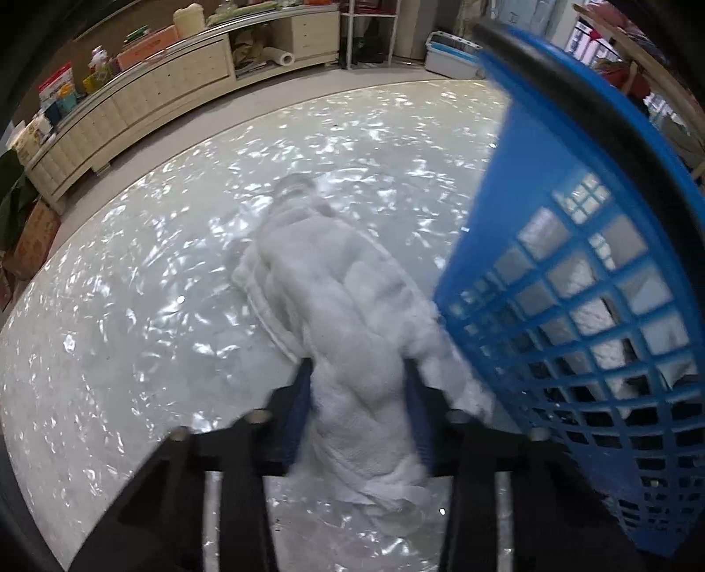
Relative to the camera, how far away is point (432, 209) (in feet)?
0.535

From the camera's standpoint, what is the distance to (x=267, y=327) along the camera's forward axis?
0.127 m

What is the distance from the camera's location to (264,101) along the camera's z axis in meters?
0.911

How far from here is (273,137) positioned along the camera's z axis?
0.186 meters

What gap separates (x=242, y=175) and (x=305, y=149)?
0.051 m

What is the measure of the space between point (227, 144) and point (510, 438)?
25.8 cm

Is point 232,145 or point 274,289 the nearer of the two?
point 274,289

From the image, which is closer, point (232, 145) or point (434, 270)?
point (434, 270)

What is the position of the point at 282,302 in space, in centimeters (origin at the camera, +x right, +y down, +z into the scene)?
(-3.5, 0.3, 12.3)

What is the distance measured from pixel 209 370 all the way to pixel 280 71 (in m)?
1.451

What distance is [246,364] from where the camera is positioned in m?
0.120

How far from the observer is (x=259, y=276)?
0.131m

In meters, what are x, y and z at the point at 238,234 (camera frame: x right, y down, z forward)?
(-0.071, -0.036, 0.149)

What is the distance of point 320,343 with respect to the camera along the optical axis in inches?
4.39

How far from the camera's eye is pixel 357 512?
0.313ft

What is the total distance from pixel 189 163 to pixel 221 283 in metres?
0.127

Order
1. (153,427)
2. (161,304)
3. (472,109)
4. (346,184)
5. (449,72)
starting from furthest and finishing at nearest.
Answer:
(449,72) > (472,109) > (346,184) > (161,304) > (153,427)

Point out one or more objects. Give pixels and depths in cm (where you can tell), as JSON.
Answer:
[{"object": "blue plastic basket", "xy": [586, 334]}, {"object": "white fluffy towel", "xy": [339, 299], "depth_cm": 11.8}, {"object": "long cream sideboard", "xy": [146, 97]}, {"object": "cardboard box", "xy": [31, 237]}]
